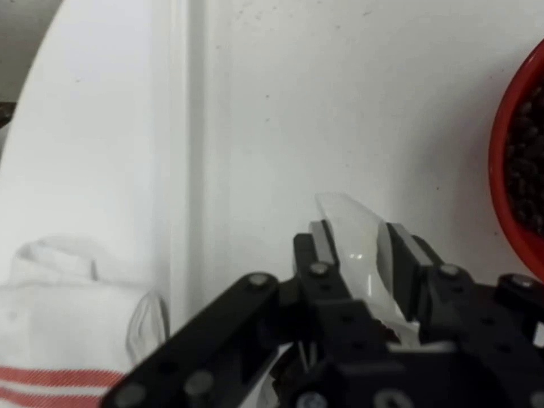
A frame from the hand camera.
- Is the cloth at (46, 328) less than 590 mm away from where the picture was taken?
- Yes
